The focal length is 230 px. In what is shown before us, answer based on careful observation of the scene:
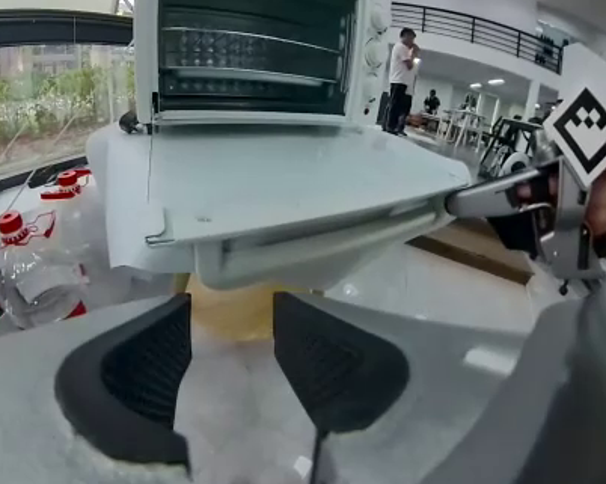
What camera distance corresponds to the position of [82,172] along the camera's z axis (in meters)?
0.517

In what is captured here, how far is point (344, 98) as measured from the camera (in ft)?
1.191

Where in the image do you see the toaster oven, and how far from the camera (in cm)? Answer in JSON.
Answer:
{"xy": [249, 27], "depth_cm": 22.7}

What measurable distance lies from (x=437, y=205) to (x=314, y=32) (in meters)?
0.325

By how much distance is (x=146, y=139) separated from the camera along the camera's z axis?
0.215m

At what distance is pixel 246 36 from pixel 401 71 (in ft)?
12.195

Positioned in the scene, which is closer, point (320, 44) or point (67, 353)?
point (67, 353)

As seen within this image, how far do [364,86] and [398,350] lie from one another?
16.47 inches

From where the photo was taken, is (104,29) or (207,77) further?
(104,29)

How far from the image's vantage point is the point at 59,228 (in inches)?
14.56

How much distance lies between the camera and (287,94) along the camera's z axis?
0.339 metres

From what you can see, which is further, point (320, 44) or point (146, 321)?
point (320, 44)

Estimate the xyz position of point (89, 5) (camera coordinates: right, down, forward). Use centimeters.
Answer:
(-93.9, -108.7, 36.6)

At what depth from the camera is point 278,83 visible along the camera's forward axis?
1.027 feet

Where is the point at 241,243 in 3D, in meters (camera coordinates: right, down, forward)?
(-0.035, 0.002, 0.133)

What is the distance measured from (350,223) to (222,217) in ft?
0.331

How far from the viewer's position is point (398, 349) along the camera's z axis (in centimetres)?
6.2

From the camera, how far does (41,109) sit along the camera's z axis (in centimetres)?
45.2
